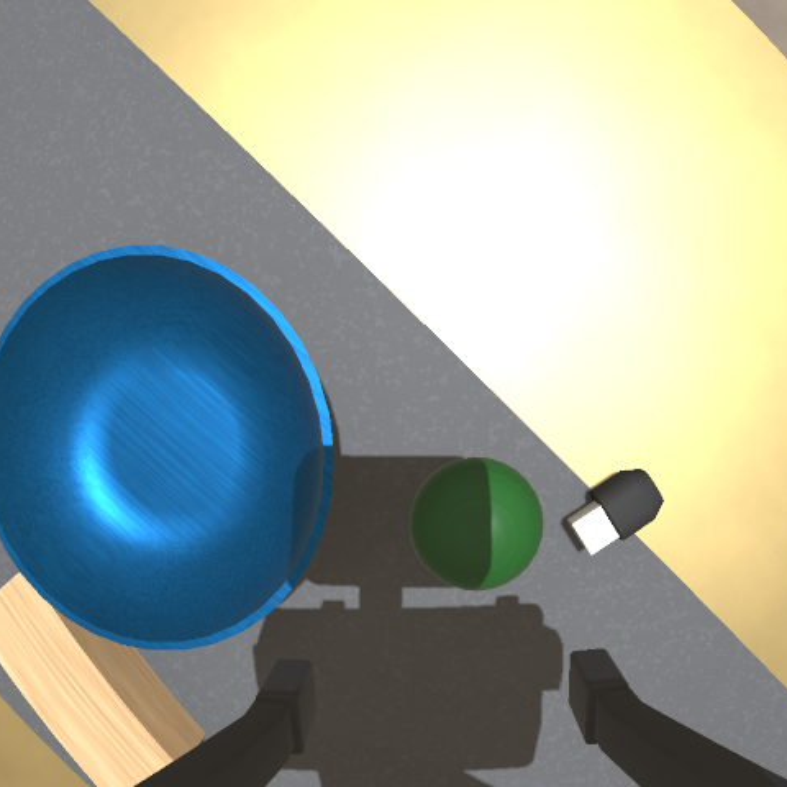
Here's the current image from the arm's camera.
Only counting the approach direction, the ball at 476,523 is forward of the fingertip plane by 63 millimeters.
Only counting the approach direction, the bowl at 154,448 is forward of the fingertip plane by 103 millimeters.
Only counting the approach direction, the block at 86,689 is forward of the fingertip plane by 78 millimeters.
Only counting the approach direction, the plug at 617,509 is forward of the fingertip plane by 85 millimeters.
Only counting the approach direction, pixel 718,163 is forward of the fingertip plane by 107 millimeters.
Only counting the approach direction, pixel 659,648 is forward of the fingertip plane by 105 millimeters.
